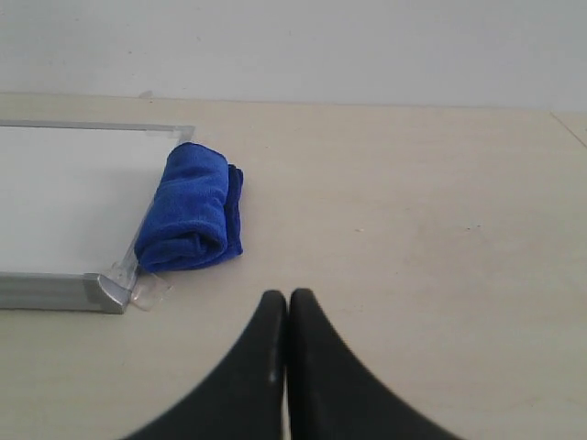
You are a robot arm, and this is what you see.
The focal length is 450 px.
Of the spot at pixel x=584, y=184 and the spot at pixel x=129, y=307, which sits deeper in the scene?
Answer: The spot at pixel x=584, y=184.
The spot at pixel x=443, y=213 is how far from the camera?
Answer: 456 millimetres.
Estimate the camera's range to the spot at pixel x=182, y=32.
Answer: 611 millimetres.
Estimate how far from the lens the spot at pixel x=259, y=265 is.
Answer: 389 millimetres.
